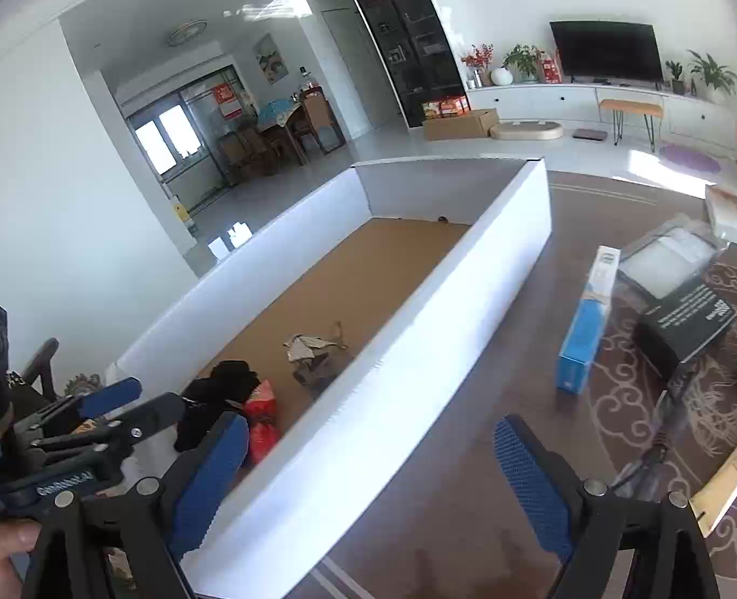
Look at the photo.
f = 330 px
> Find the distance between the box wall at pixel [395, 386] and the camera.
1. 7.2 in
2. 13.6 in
1
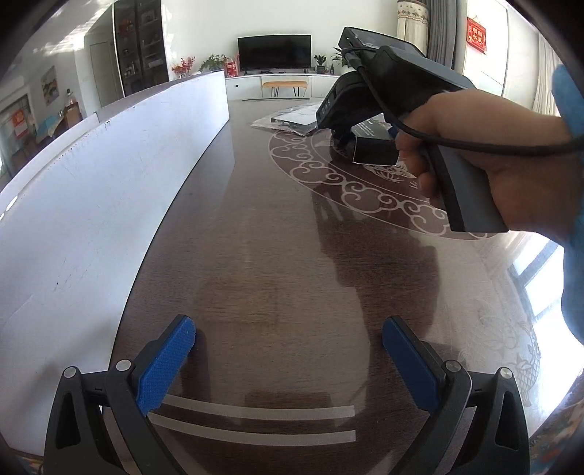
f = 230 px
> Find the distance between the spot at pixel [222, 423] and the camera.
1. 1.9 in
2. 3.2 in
2
